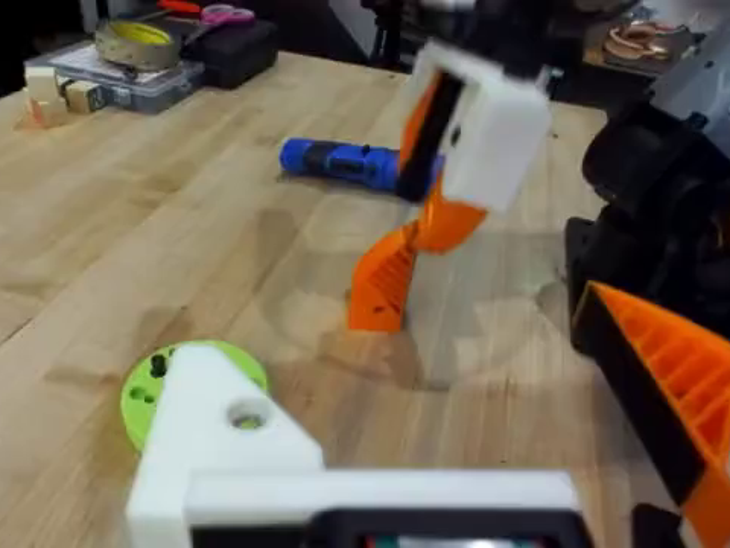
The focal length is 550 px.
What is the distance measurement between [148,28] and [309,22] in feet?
2.750

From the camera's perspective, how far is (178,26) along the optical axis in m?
0.794

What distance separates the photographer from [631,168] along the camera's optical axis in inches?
15.90

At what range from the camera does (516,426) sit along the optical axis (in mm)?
363

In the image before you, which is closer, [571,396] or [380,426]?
[380,426]

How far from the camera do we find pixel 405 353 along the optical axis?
1.322ft

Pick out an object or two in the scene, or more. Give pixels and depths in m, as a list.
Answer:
- blue screwdriver (335, 160): 0.573 m

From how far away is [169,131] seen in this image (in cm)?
65.1

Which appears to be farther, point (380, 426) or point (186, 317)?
point (186, 317)

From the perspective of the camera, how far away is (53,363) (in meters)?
0.351

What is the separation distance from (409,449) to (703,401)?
7.97 inches

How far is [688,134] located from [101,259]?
44.2 cm

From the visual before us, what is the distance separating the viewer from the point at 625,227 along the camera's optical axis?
1.467 ft

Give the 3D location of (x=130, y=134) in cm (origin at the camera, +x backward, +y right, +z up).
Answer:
(-63.2, -27.6, 16.3)

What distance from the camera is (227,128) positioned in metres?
0.678

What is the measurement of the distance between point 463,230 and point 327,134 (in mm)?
441

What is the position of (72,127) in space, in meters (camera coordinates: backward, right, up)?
(-0.629, -0.345, 0.173)

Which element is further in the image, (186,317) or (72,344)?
(186,317)
